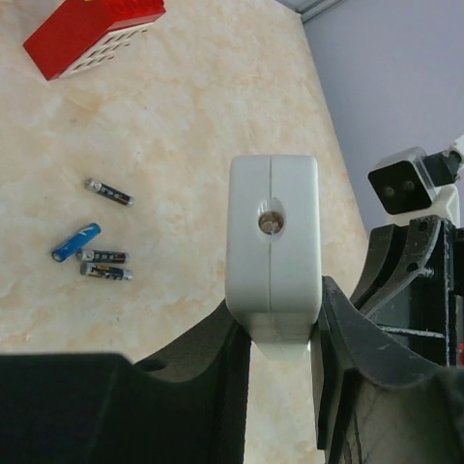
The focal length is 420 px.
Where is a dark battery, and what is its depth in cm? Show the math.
Location: (101, 271)
Opposite edges: (81, 268), (131, 275)
Apparent size = sqrt((131 - 81)^2 + (275 - 268)^2) = 50 px
Real size: about 4.0 cm
Depth = focal length * real size / apparent size = 420 * 4.0 / 50 = 33.6 cm
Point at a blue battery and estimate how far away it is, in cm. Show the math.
Location: (68, 248)
Opposite edges: (54, 258), (99, 226)
Apparent size = sqrt((99 - 54)^2 + (258 - 226)^2) = 55 px
Real size: about 4.2 cm
Depth = focal length * real size / apparent size = 420 * 4.2 / 55 = 32.1 cm
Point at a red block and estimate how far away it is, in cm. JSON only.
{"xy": [94, 26], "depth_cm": 30.4}
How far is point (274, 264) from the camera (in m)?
0.09
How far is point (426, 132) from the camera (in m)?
0.80
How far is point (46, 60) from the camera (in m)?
0.33
